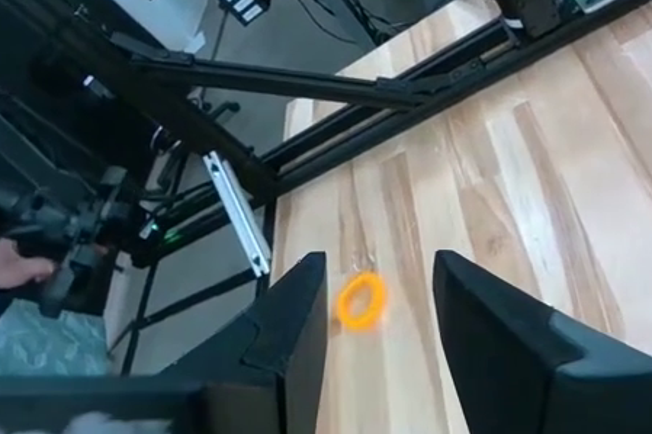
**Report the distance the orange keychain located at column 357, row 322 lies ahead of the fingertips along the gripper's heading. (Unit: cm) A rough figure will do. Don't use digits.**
Twenty-six centimetres.

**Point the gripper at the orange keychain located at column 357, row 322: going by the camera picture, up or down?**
Down.

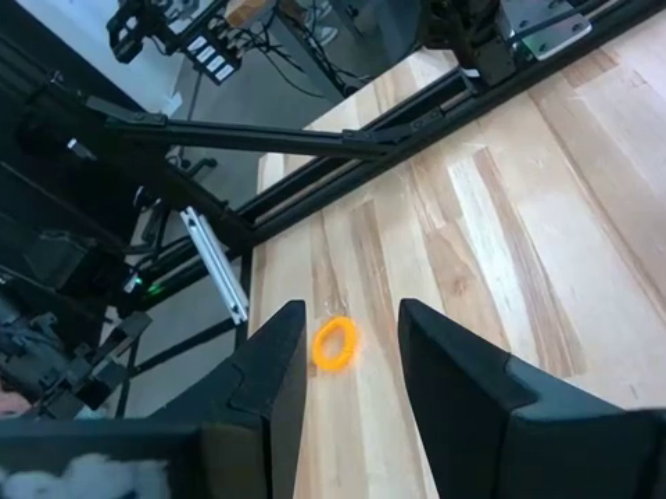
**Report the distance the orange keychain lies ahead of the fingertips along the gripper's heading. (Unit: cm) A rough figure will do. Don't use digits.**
Twenty-nine centimetres.

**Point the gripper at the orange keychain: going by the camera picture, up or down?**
Down.

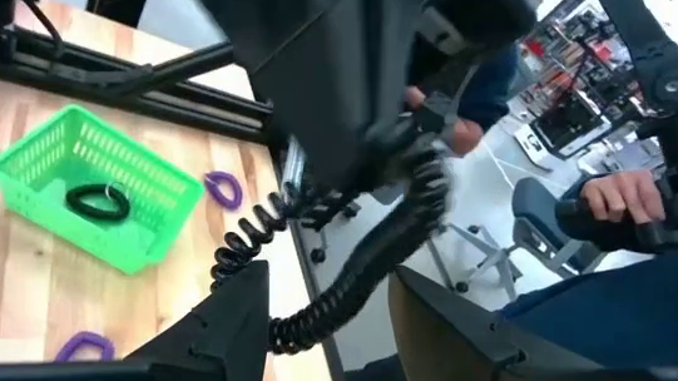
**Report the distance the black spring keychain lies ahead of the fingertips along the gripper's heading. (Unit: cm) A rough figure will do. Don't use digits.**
Twenty-nine centimetres.

